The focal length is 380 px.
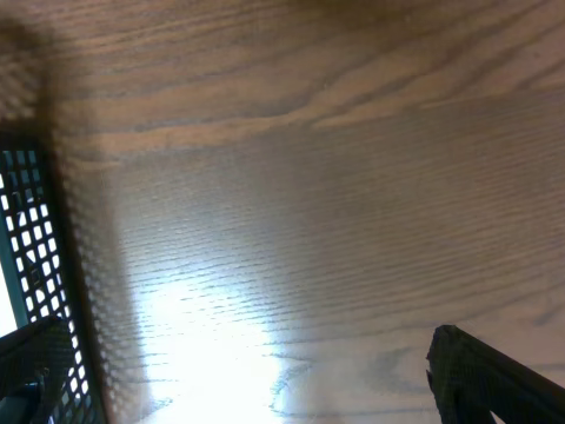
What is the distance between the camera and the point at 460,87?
275 millimetres

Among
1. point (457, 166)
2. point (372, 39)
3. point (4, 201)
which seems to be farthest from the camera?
point (457, 166)

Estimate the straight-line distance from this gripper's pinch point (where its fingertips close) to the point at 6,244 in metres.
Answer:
0.17

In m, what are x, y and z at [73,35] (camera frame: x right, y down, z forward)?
(-0.143, -0.121, 0.248)

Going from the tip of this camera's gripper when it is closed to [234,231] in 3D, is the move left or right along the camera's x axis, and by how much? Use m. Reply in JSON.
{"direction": "left", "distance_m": 0.027}

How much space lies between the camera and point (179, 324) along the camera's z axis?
29.2cm

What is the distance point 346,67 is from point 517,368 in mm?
231

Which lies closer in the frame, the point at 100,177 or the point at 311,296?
the point at 100,177

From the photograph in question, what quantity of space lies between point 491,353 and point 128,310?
0.27 meters

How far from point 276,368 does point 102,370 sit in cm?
13.9

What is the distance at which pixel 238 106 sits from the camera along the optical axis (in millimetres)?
265

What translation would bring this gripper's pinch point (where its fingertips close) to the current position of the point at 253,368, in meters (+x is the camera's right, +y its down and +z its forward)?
(-0.014, 0.090, 0.209)

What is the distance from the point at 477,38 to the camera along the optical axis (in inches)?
10.62

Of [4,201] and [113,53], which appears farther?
[113,53]

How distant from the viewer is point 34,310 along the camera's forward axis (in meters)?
0.21

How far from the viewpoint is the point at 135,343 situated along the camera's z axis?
29.2cm

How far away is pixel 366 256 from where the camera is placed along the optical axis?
0.960ft

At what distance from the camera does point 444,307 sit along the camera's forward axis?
305mm

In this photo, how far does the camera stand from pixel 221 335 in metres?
0.30

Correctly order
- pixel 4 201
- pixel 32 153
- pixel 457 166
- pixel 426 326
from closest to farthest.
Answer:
1. pixel 4 201
2. pixel 32 153
3. pixel 457 166
4. pixel 426 326

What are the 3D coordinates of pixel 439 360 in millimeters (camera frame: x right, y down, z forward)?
(37, 35, 94)

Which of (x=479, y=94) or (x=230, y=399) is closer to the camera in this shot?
(x=479, y=94)

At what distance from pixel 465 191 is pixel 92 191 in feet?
0.89

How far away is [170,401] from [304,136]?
235 mm

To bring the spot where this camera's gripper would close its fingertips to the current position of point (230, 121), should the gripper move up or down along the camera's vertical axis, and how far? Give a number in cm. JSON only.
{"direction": "up", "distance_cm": 9.8}

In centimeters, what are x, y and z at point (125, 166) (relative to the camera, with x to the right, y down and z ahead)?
(-11.4, -3.3, 26.6)
